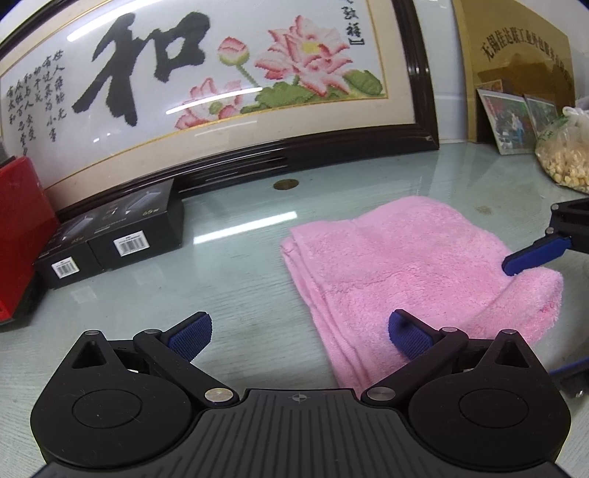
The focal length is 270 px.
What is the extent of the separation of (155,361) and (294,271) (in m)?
0.136

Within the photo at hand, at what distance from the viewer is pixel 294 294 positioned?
0.684 ft

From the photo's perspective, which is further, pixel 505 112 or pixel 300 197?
pixel 505 112

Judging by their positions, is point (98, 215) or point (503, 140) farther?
point (503, 140)

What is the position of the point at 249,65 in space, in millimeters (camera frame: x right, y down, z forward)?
(-72, -260, 321)

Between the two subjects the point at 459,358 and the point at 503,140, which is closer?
the point at 459,358

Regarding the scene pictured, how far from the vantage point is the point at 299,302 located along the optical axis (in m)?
0.202

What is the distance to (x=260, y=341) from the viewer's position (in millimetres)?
177

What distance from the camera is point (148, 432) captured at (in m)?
0.040

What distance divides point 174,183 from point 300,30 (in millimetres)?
288

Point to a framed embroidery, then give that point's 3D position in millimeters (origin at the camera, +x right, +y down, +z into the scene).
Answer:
(206,85), at (-133, -231, 321)

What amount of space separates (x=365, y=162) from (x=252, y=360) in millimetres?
341

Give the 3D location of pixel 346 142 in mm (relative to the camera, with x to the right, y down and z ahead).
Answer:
(69, -159, 386)

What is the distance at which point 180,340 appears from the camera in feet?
0.344

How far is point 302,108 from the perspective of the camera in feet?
1.186

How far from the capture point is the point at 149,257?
0.267m

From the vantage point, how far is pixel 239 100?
341mm

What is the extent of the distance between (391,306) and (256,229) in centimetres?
17.5
